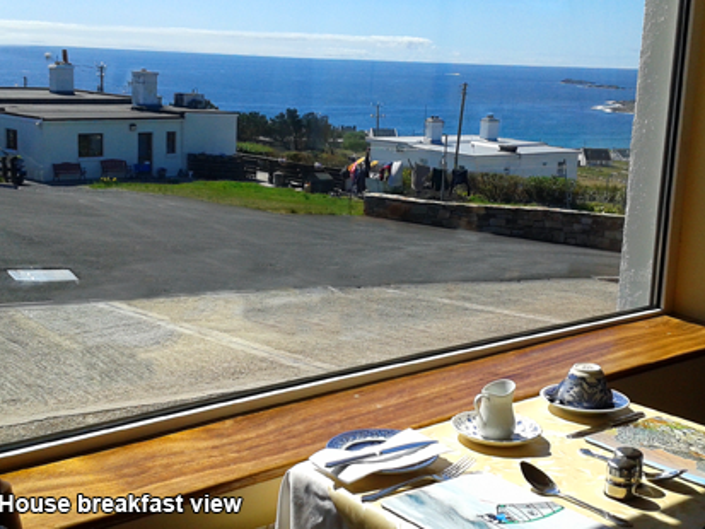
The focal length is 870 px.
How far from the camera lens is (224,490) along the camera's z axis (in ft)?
6.61

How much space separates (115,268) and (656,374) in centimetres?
194

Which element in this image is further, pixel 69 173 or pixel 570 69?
pixel 570 69

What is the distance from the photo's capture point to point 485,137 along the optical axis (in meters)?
3.30

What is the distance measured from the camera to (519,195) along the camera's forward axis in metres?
3.45

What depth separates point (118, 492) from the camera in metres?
1.96

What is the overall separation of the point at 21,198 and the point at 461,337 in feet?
5.48

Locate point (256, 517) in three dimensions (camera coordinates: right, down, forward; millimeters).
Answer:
(-236, 626, 2160)

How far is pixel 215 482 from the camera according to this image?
2013 mm

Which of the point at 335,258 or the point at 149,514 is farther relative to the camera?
the point at 335,258

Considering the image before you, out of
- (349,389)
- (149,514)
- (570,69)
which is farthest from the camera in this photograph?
(570,69)

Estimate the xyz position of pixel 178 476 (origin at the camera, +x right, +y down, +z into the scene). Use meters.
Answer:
(-0.41, 0.50, 2.05)

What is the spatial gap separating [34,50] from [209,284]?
30.6 inches

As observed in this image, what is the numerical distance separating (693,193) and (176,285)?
2.29 meters

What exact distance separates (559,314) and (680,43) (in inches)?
48.6

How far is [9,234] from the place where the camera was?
2.16 meters

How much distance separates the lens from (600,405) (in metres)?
2.07

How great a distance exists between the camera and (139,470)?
2.09m

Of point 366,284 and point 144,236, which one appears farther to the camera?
point 366,284

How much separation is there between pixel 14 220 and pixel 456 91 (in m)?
1.67

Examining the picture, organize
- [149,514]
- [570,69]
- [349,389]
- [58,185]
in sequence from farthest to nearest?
[570,69]
[349,389]
[58,185]
[149,514]

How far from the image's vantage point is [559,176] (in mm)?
3568

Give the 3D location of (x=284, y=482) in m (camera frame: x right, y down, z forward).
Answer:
(-0.14, 0.45, 1.79)
